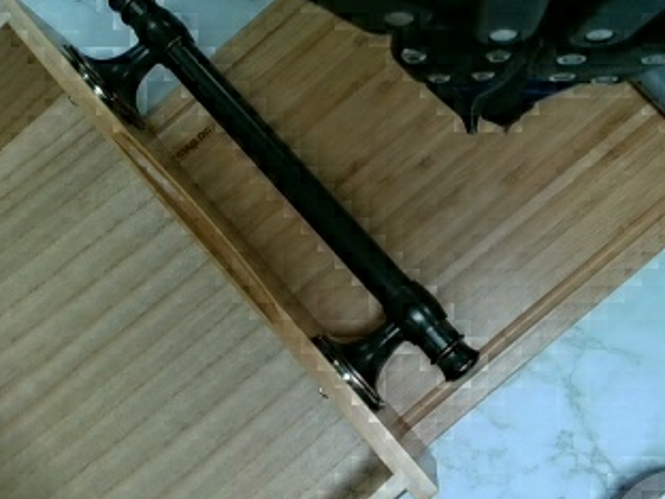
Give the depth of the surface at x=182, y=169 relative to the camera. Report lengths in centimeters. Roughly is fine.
44
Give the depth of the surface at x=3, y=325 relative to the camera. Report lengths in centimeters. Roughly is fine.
45
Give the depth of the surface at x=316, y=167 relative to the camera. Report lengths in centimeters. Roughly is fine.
44
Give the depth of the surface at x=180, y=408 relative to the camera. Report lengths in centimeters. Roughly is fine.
43
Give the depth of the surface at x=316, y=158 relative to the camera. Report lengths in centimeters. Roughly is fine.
44
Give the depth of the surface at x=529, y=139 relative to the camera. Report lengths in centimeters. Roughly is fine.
42
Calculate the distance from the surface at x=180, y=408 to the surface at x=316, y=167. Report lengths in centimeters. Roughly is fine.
18
